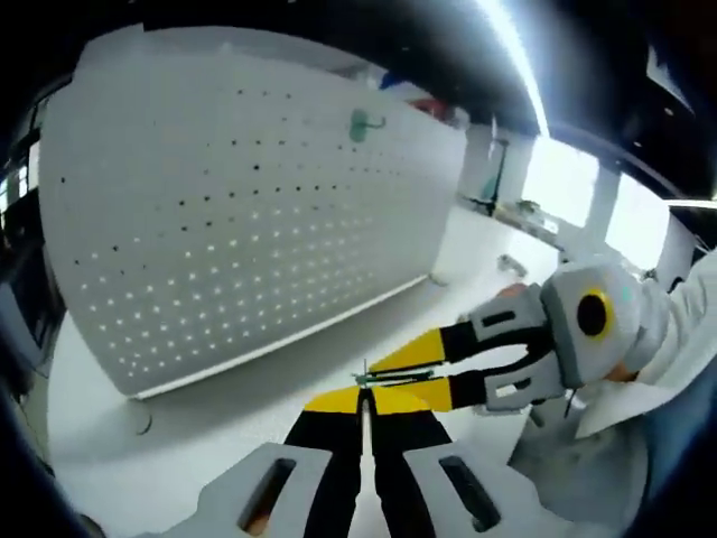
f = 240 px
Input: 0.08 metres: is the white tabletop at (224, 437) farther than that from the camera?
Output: Yes
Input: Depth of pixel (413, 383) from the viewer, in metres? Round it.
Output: 0.12 metres
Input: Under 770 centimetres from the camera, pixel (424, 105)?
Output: Yes
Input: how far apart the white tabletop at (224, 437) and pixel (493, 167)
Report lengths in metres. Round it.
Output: 5.08 metres
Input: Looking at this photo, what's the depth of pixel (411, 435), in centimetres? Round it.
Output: 6 centimetres
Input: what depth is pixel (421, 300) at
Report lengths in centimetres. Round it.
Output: 51 centimetres
